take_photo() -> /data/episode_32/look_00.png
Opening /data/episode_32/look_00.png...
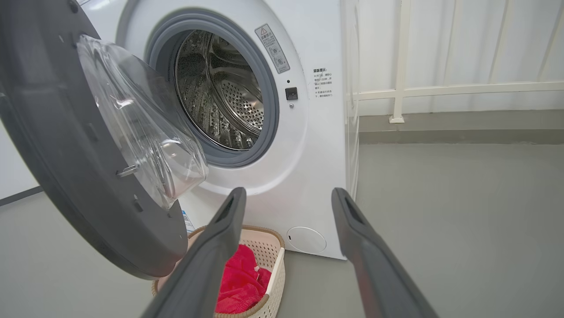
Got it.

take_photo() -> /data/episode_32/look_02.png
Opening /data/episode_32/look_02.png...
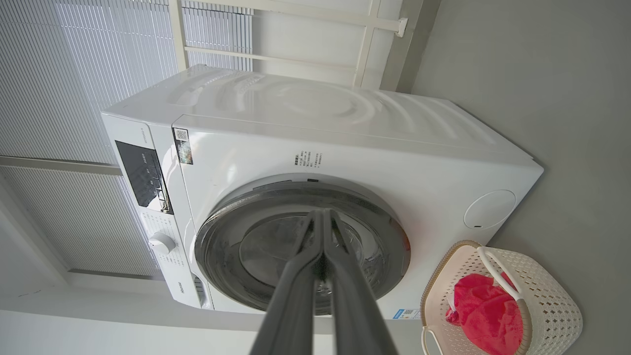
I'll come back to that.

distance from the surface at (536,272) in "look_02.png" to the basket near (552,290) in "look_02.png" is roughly 3.3 cm
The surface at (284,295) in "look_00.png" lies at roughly 50.9 cm from the camera.
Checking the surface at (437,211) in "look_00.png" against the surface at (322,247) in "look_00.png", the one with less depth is the surface at (322,247) in "look_00.png".
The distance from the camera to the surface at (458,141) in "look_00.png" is 102.8 cm.
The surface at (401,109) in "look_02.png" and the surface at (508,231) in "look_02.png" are 34.7 cm apart.
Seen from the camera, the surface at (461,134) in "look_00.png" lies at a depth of 102.0 cm.
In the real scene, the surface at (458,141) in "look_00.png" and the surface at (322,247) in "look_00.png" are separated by 95.5 cm, point to point.
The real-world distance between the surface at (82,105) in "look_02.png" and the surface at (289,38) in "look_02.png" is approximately 105.7 cm.
